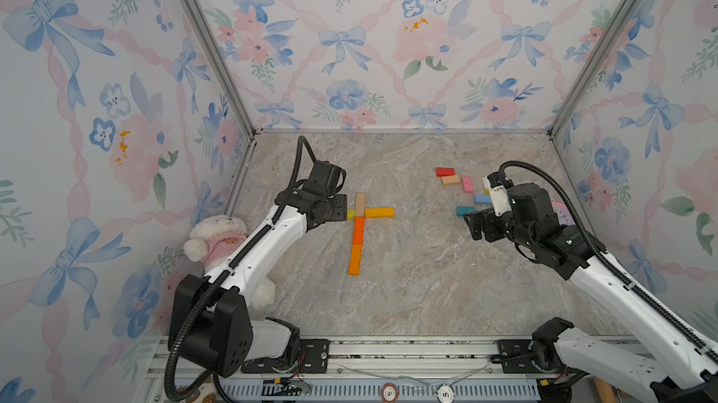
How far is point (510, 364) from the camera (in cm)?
74.4
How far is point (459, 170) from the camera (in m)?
1.11
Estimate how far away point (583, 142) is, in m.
1.09
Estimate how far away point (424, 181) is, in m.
1.08
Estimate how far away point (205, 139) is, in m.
0.97
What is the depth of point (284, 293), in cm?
84.9
